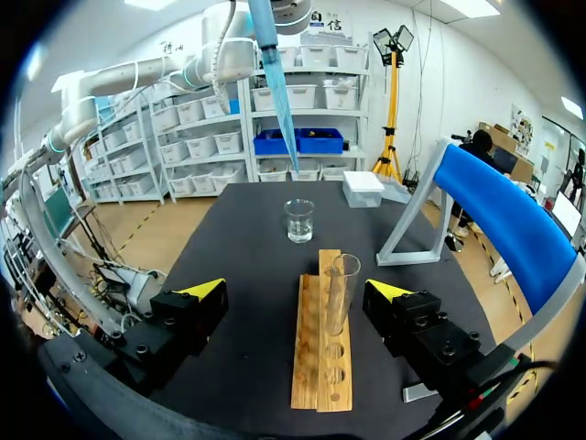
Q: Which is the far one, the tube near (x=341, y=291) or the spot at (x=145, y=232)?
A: The spot at (x=145, y=232).
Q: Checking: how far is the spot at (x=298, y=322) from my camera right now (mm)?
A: 271mm.
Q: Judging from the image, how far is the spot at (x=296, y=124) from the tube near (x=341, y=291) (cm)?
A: 230.6cm.
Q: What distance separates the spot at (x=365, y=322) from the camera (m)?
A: 0.272m.
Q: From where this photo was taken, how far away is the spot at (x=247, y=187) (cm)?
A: 70.4cm.
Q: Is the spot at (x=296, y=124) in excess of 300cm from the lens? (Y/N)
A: N.
